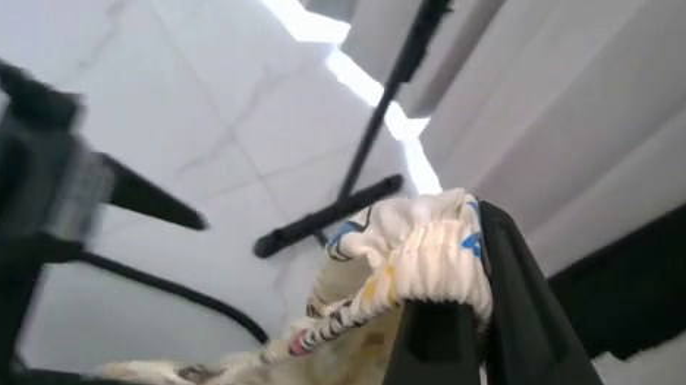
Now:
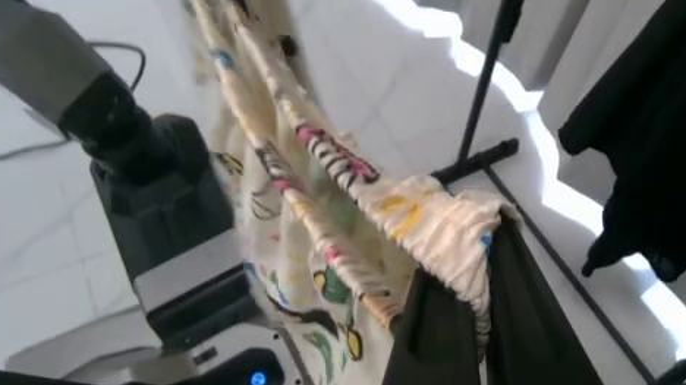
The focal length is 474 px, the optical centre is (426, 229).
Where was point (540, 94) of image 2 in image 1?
[423, 123]
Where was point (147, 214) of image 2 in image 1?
out of view
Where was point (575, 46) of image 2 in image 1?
[470, 79]
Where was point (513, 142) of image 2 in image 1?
[396, 179]
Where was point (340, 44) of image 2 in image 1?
[185, 42]
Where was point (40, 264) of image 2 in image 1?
out of view
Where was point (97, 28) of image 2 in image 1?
out of view
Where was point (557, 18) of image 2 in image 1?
[451, 46]
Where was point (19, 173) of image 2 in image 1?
out of view
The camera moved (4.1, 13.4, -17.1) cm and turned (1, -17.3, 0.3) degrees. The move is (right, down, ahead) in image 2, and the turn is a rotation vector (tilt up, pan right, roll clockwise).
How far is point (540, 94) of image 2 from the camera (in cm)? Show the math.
Same point in image 1: (423, 123)
Lens distortion: small
Corrected for the turn = (423, 123) rotated by (-1, 17.3, -0.3) degrees = (570, 127)
Parallax in y = 127 − 94 = 33 px
Pixels from centre = 127 − 229 = -102 px
Depth = (focal length × move down − pixels from centre × move ahead) ÷ parallax = (474 × 13.4 − (-102) × (-17.1)) ÷ 33 = (6351.6 − 1744.2) ÷ 33 = 4607.4 ÷ 33 = 139.6 cm
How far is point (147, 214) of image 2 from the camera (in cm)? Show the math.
Same point in image 1: out of view, so can't triangulate
Estimated depth ≈ 57.1 cm
